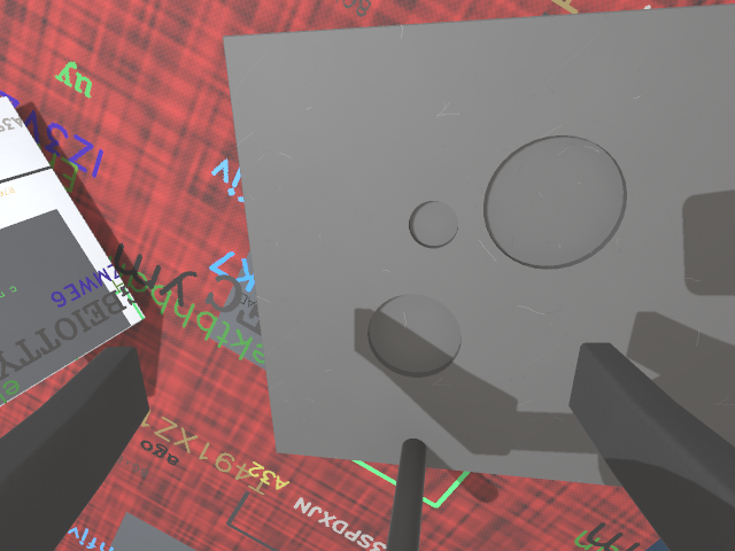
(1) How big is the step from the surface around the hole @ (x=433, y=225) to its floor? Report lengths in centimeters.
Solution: 0.4
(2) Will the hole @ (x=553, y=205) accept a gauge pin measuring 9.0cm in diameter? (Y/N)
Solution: N
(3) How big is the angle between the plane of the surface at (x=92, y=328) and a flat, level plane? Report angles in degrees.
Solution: 67
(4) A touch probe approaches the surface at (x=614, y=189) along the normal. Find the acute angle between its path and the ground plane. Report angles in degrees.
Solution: 90
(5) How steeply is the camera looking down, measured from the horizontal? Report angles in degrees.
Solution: 67
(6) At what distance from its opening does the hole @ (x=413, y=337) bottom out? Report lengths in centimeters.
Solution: 0.4
